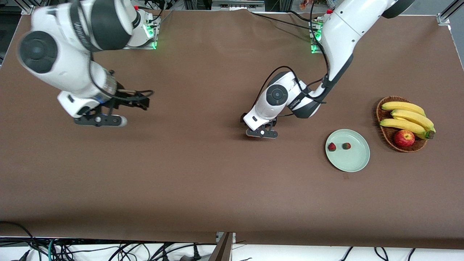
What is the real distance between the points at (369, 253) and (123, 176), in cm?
107.7
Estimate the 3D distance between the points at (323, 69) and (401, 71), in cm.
40.2
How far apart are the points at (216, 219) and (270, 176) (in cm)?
29.2
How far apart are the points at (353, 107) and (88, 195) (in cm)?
127.4
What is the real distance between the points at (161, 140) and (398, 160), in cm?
108.2
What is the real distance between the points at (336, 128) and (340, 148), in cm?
10.2
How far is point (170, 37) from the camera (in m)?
1.280
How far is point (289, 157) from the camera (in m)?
1.066
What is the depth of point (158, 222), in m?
0.981
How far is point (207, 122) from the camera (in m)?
1.123
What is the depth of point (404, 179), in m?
1.037
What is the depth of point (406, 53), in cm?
124.4
